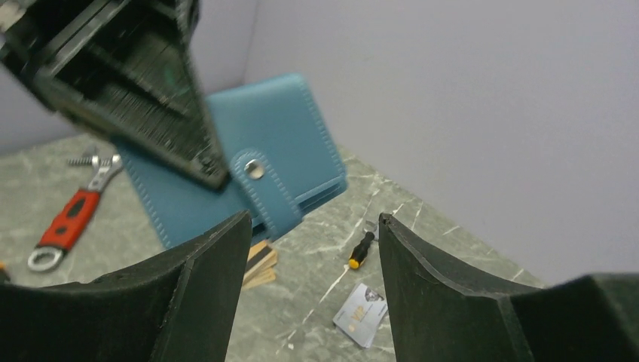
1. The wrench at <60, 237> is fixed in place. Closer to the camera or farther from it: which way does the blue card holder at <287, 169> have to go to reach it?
farther
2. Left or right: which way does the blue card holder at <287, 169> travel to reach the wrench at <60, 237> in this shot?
left
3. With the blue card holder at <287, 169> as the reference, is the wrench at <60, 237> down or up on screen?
down
